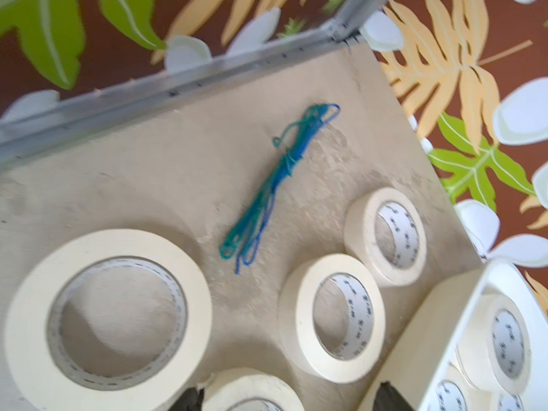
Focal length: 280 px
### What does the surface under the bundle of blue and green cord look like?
It is a flat, greyish-beige surface with a mottled look.

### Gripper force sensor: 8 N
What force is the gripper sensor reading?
8 N

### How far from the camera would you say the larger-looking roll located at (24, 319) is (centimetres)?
16.2 cm

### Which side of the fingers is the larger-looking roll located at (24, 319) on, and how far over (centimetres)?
left: 15.5 cm

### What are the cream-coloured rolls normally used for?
They are rolls of tape, normally used for sticking things together or masking off surfaces.

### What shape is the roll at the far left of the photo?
It is a round ring with a circular hole in the middle.

